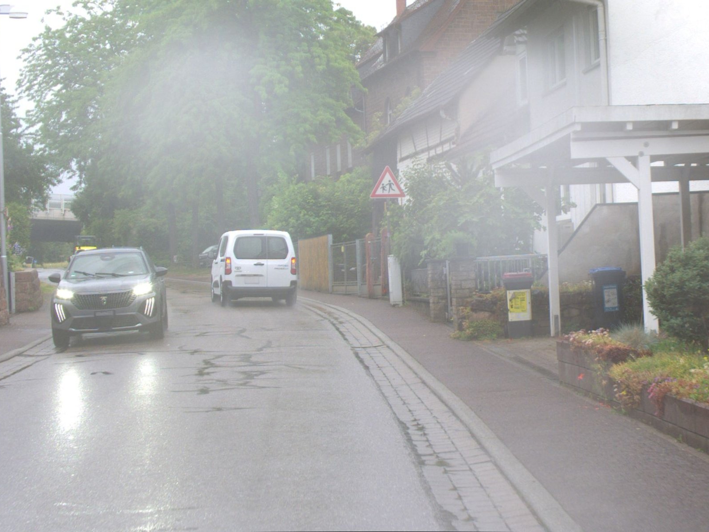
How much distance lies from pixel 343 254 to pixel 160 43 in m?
32.5

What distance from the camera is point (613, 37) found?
1024 inches

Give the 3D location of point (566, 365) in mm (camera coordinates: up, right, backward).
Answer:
(-1124, 2399, -17132)

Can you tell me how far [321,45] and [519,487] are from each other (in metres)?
51.3

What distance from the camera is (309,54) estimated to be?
194 ft

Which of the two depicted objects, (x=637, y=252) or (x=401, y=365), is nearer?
(x=401, y=365)

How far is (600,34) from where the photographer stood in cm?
2772

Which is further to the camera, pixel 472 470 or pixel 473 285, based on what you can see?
pixel 473 285

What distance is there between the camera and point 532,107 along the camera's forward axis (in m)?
34.0

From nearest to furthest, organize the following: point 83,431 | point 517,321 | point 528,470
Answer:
point 528,470, point 83,431, point 517,321

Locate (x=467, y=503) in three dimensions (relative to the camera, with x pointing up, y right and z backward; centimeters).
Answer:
(-139, 66, -895)

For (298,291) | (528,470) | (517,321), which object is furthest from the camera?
(298,291)

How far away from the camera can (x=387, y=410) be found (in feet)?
45.1

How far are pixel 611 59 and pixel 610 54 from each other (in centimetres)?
10

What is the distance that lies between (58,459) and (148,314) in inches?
551

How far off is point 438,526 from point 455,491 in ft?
4.25

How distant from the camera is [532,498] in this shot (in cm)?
885

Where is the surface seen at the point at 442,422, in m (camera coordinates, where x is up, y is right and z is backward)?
(-1.32, 0.75, -12.95)

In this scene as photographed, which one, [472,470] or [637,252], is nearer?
[472,470]

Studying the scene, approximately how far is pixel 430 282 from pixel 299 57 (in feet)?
117

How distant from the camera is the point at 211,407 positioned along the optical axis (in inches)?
546

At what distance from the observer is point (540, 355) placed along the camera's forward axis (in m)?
18.7

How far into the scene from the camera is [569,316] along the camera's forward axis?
69.4ft
